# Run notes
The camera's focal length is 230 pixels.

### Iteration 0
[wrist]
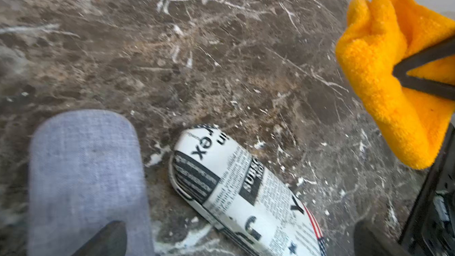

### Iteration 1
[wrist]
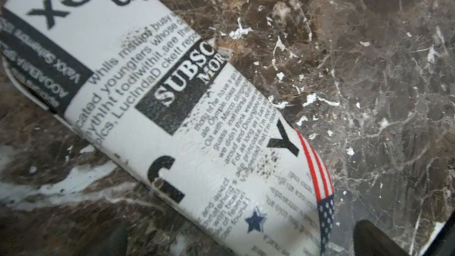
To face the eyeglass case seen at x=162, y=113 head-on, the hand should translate 1 inch to the left and 2 inches up.

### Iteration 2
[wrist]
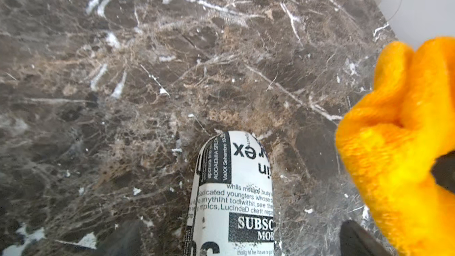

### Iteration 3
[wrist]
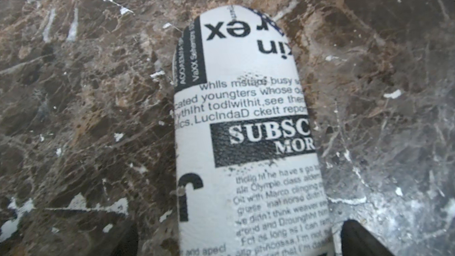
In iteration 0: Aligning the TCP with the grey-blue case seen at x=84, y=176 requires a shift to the left.
